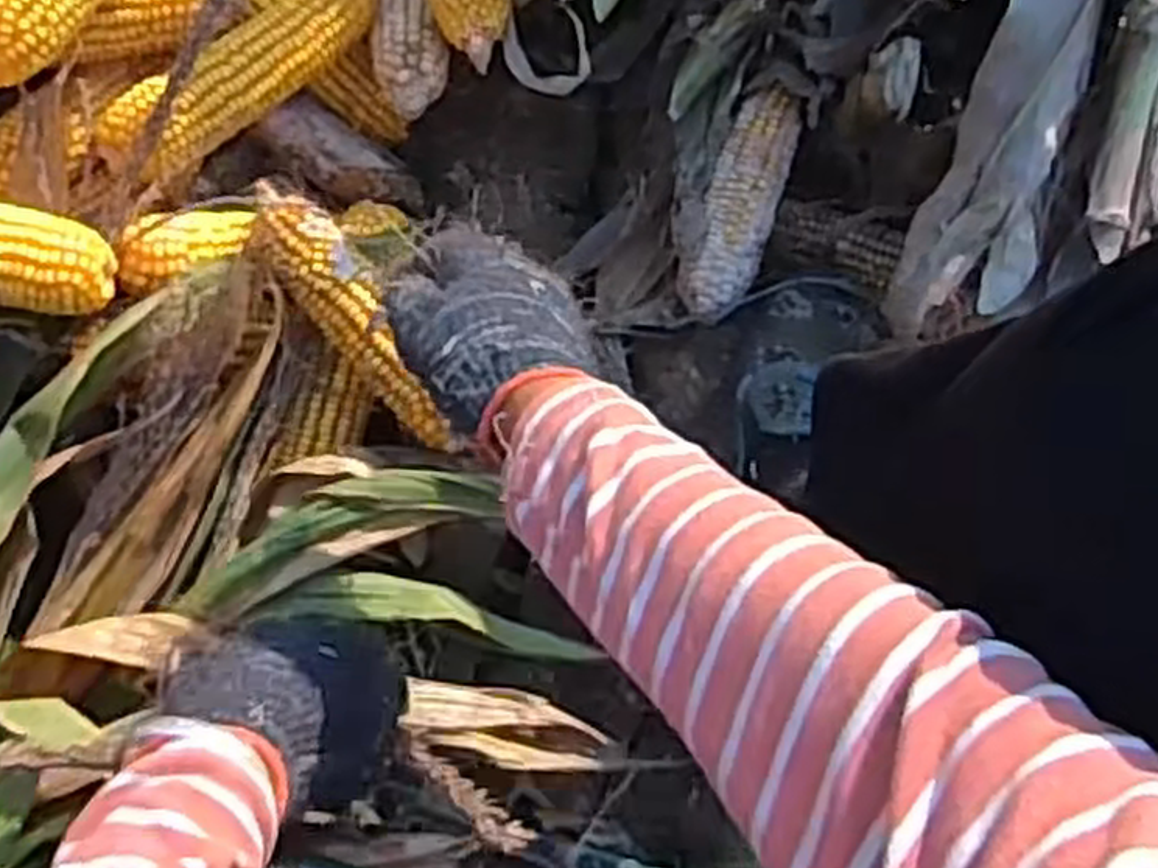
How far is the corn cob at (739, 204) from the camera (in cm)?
71.0
